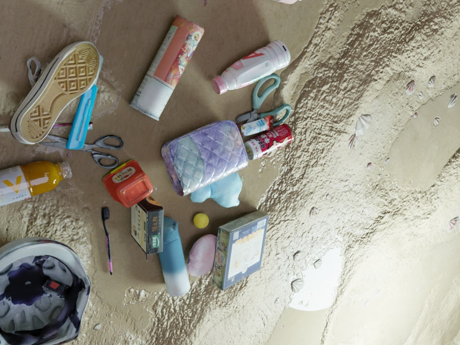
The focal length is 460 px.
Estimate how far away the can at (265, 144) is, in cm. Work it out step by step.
Endpoints: (246, 153), (291, 130)
Physical size: about 13.2 cm
Size in pixels = sqrt((291 - 246)^2 + (153 - 130)^2) = 51 px
Distance = focal length * physical size / size in pixels = 460 * 13.2 / 51 = 119.1 cm
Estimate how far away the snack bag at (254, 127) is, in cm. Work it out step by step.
Endpoints: (240, 131), (272, 121)
Physical size: about 8.6 cm
Size in pixels = sqrt((272 - 240)^2 + (131 - 121)^2) = 34 px
Distance = focal length * physical size / size in pixels = 460 * 8.6 / 34 = 116.4 cm
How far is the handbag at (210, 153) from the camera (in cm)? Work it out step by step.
Endpoints: (167, 172), (242, 139)
Physical size: about 19.8 cm
Size in pixels = sqrt((242 - 167)^2 + (172 - 139)^2) = 82 px
Distance = focal length * physical size / size in pixels = 460 * 19.8 / 82 = 111.1 cm
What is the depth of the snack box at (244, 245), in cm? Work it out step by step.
Endpoints: (268, 215), (217, 287)
Physical size: about 24.5 cm
Size in pixels = sqrt((268 - 217)^2 + (287 - 215)^2) = 88 px
Distance = focal length * physical size / size in pixels = 460 * 24.5 / 88 = 128.1 cm
